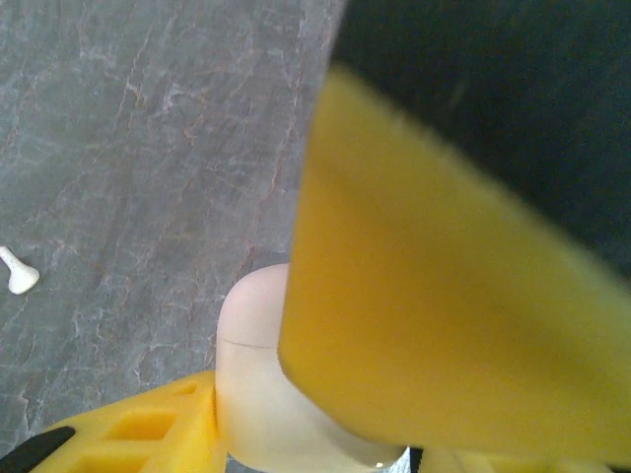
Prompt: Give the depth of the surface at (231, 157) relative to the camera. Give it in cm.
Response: 27.4

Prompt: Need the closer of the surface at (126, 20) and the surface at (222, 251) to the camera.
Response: surface at (222, 251)

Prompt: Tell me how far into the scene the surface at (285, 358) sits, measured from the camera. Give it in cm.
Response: 7.6

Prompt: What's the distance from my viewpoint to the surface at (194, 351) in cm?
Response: 22.9

